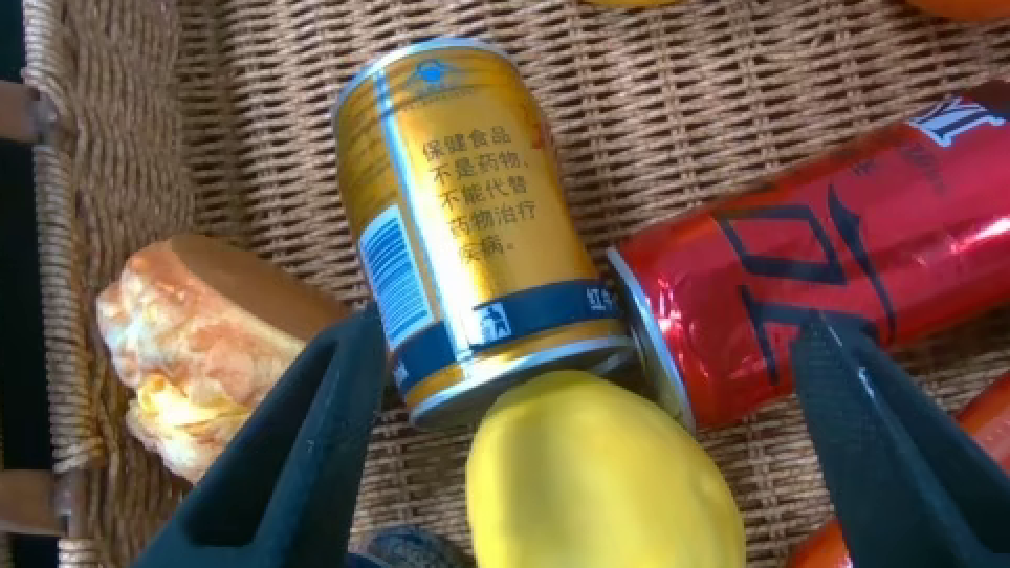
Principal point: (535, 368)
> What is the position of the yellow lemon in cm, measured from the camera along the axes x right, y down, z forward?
[1.5, 3.2, 14.4]
